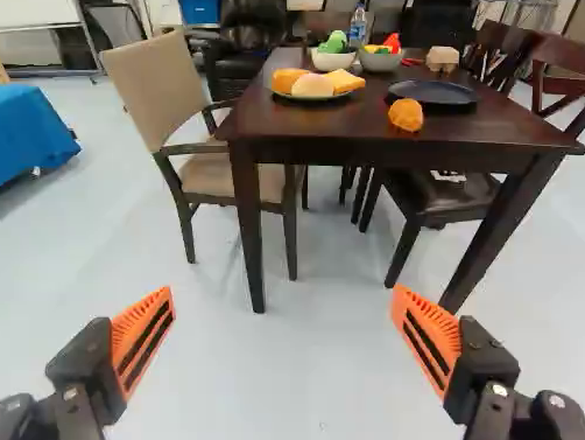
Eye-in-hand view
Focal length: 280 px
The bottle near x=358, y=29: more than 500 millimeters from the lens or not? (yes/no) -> yes
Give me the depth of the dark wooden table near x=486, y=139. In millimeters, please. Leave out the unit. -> 613
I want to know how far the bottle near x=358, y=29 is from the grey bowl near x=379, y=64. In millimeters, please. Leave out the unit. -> 150
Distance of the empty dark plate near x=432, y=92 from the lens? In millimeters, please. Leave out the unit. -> 882
